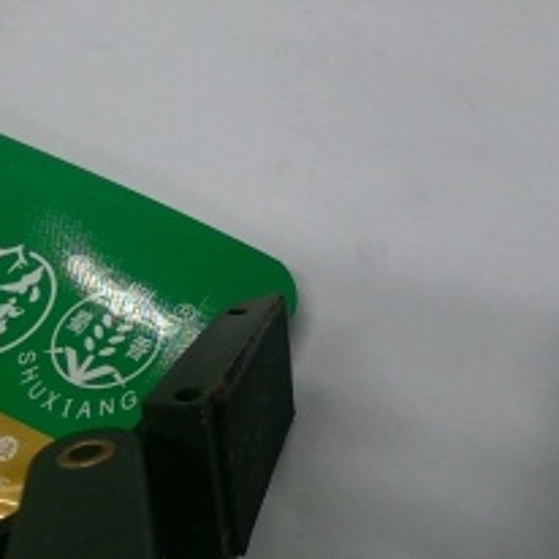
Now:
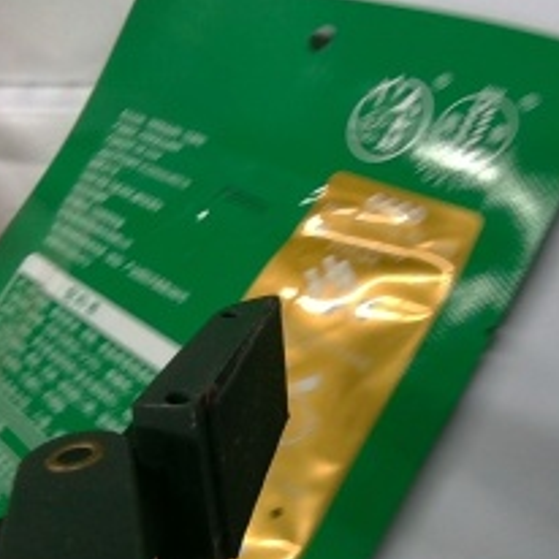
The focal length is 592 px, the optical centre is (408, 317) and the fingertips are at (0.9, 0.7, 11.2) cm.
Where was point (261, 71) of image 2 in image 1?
out of view
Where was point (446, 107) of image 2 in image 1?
[75, 300]
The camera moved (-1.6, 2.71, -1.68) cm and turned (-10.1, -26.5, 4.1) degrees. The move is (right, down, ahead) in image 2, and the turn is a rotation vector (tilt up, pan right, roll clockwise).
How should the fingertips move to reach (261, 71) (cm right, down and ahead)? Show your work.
Match in image 1: out of view, so can't triangulate
Depth ≈ 16.2 cm
Right of the camera = (x − centre x) × depth / focal length = (261 − 408) × 16.2 / 592 = -4.0 cm
Down from the camera = (y − centre y) × depth / focal length = (71 − 317) × 16.2 / 592 = -6.7 cm
From the fingertips = (right, down, depth) − fingertips = (-4.0, -6.7, 16.2) − (0.9, 0.7, 11.2) = (-4.9, -7.4, 5.0) cm
If I closed now, would that point be between the fingertips? no
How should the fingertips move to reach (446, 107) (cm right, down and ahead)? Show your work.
Match in image 1: (75, 300)
Lens distortion: small
Without the rotation = (75, 300) rotated by (10.1, 26.5, -4.1) degrees = (372, 214)
Shift in y = 214 − 107 = 107 px
Pixels from centre = 214 − 317 = -103 px
Depth = (focal length × move down − pixels from centre × move ahead) / shift = (592 × 2.71 − (-103) × (-1.68)) / 107 = (1604.32 − 173.04) / 107 = 1431.28 / 107 = 13.4 cm
Right of the camera = (x − centre x) × depth / focal length = (446 − 408) × 13.4 / 592 = 0.9 cm
Down from the camera = (y − centre y) × depth / focal length = (107 − 317) × 13.4 / 592 = -4.8 cm
From the fingertips = (right, down, depth) − fingertips = (0.9, -4.8, 13.4) − (0.9, 0.7, 11.2) = (0.0, -5.5, 2.2) cm
If I closed now, would that point be between the fingertips? no
